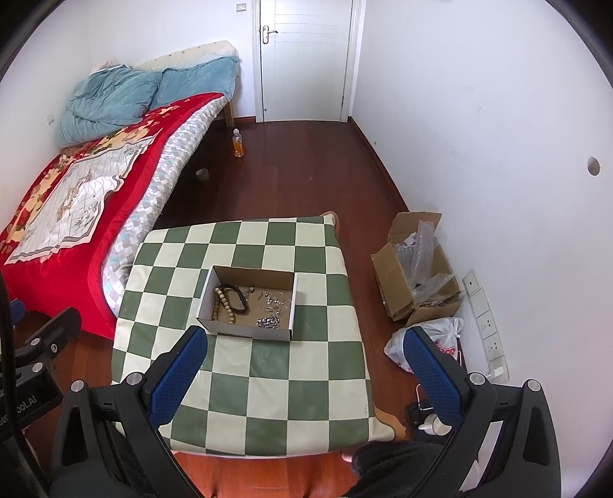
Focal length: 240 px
Prompt: distance from camera to the cardboard box at pixel (x=251, y=278) (centimeters)? Reply in plain English.
Response: It's 49.3 cm away.

Prompt: is the camera less than 360 cm away from pixel (x=314, y=156)
Response: yes

Prompt: I need to know: is pixel (x=426, y=271) over 66 cm from the camera?
Response: yes

Prompt: Of pixel (x=307, y=63) and pixel (x=482, y=211), which sits deeper in the scene? Reply in plain English.
Response: Pixel (x=307, y=63) is more distant.

Prompt: Compute the norm of the vector from pixel (x=179, y=326) to the cardboard box at pixel (x=251, y=278). [centimeters] Reply in plain English.
Response: approx 20.1 cm

Prompt: farther from camera: pixel (x=166, y=105) than pixel (x=179, y=326)?
Response: yes

